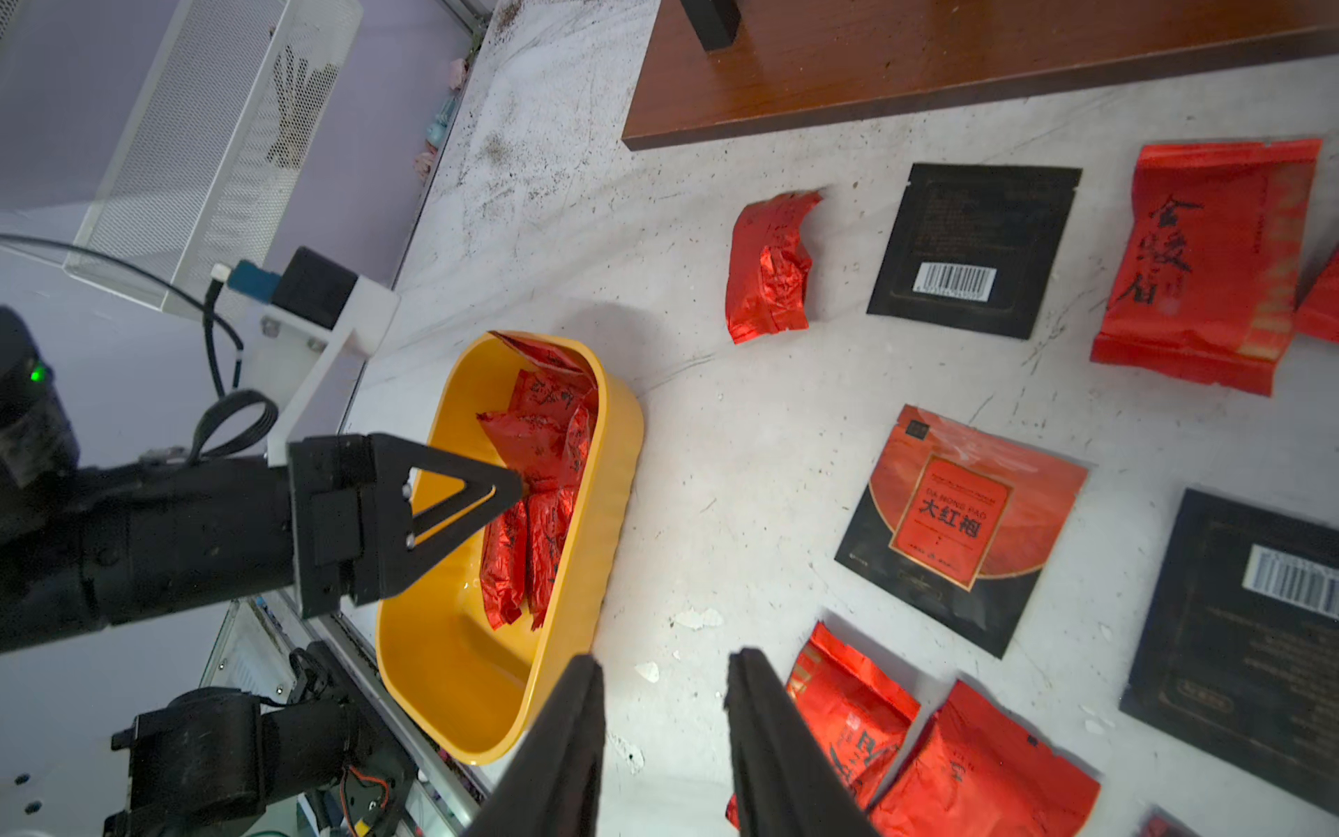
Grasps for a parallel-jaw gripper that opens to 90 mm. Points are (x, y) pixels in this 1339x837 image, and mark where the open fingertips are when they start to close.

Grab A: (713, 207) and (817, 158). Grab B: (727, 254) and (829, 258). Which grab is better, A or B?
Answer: B

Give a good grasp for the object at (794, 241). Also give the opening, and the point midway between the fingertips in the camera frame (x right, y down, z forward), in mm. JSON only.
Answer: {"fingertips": [[722, 273], [833, 260]], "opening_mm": 74, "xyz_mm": [74, -86, 304]}

